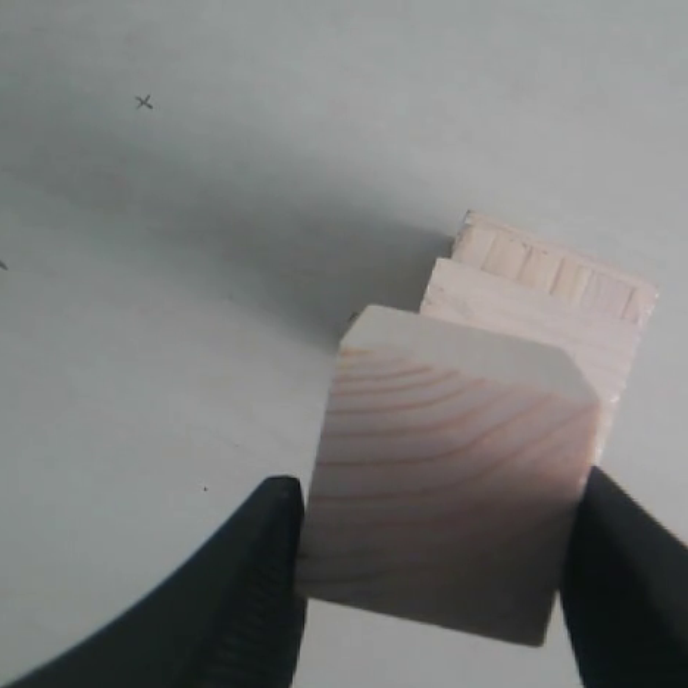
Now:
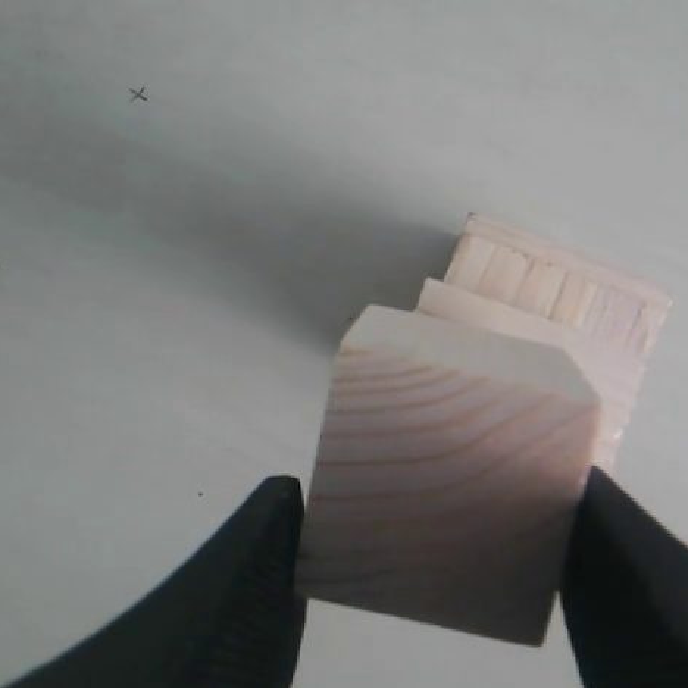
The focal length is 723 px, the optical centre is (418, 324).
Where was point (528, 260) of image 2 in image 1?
[526, 249]
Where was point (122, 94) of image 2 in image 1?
[127, 102]
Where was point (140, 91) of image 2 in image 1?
[145, 99]
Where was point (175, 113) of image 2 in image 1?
[178, 119]
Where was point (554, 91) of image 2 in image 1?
[544, 97]
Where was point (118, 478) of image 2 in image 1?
[122, 474]
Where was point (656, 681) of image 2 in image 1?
on the gripper
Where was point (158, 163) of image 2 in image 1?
[161, 167]
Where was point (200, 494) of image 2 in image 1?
[203, 489]
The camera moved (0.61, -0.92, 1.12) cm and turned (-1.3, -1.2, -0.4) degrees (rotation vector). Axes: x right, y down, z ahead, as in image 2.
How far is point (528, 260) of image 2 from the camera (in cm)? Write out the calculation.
Same point in image 1: (526, 249)
Lens distortion: small
With the camera's turn undone = (526, 249) rotated by (1.3, 1.2, 0.4) degrees = (542, 233)
Shift in y = 233 − 260 = -27 px
Pixels from centre = 233 − 324 = -91 px
Depth = (focal length × move down − pixels from centre × move ahead) / shift = (723 × (-0.92) − (-91) × 1.12) / (-27) = (-665.16 − (-101.92)) / (-27) = -563.24 / (-27) = 20.9 cm
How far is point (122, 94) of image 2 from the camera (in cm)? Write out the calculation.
Same point in image 1: (127, 102)
Lens distortion: small
With the camera's turn undone = (127, 102) rotated by (1.3, 1.2, 0.4) degrees = (144, 84)
Shift in x = 144 − 122 = 22 px
Pixels from centre = 144 − 418 = -274 px
Depth = (focal length × move right − pixels from centre × move ahead) / shift = (723 × 0.61 − (-274) × 1.12) / 22 = (441.03 − (-306.88)) / 22 = 747.91 / 22 = 34.0 cm
